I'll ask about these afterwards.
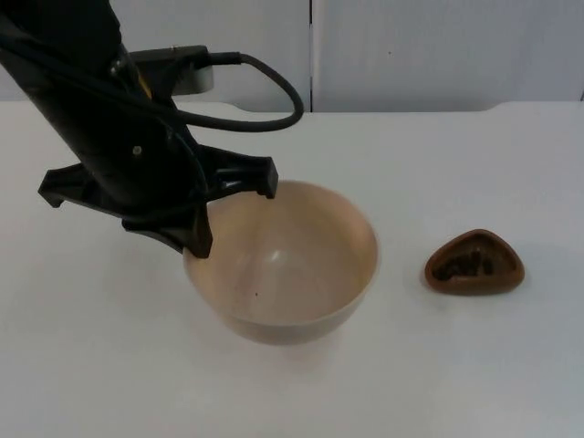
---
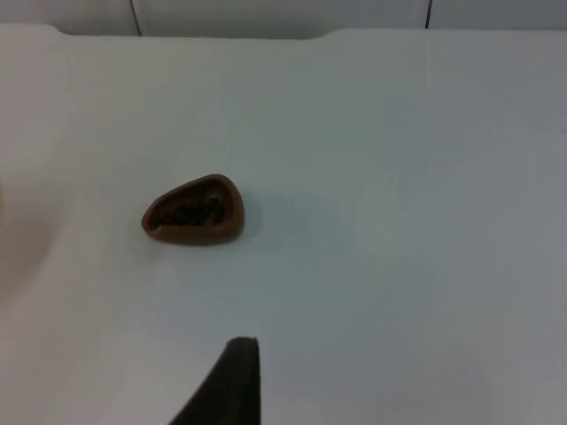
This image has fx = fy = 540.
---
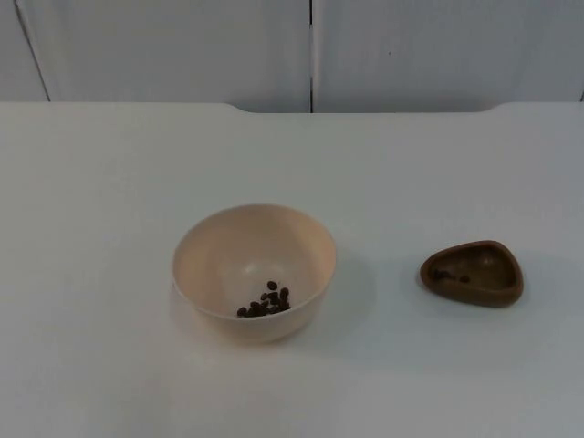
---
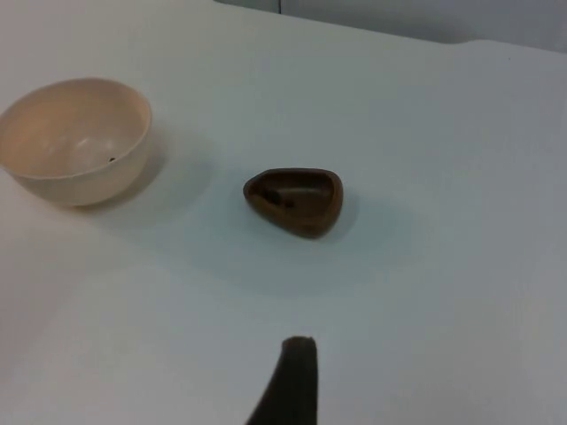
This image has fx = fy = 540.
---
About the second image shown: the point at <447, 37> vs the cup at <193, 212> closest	cup at <193, 212>
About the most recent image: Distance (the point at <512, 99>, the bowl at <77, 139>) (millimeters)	484
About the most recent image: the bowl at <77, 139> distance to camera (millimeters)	568
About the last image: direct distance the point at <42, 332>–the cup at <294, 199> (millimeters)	246
